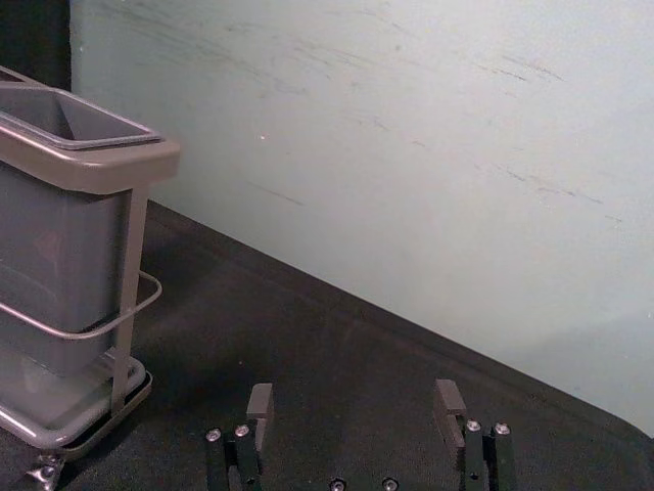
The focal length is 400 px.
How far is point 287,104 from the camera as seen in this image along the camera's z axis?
0.68 m

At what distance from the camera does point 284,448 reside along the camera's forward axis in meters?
0.25

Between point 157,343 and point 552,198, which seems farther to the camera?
point 552,198

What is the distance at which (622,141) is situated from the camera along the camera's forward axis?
55.0cm

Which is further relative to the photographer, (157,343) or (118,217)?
(157,343)

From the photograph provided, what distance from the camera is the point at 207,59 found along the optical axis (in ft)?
2.28

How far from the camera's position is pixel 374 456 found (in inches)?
10.63

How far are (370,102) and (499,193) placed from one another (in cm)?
24.7

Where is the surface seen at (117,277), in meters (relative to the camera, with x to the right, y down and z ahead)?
(-0.098, 0.015, 0.187)

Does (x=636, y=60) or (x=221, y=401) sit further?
(x=636, y=60)

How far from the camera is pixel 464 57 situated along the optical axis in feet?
1.89

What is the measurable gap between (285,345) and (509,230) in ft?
1.51

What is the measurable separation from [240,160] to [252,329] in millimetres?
479

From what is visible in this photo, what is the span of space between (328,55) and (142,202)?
54.3 centimetres

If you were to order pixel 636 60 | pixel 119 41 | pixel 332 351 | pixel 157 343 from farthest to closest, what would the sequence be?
1. pixel 119 41
2. pixel 636 60
3. pixel 332 351
4. pixel 157 343

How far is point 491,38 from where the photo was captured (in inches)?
21.91

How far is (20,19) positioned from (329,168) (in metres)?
0.60

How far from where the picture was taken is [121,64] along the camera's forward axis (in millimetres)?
751

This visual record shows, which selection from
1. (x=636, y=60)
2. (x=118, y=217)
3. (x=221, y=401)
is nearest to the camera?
(x=118, y=217)

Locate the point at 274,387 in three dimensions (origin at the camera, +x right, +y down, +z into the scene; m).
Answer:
(-0.038, 0.102, 0.291)

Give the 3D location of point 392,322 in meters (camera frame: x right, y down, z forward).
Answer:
(0.068, 0.077, 0.408)

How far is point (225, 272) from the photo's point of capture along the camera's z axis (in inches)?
15.33

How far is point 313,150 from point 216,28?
261mm
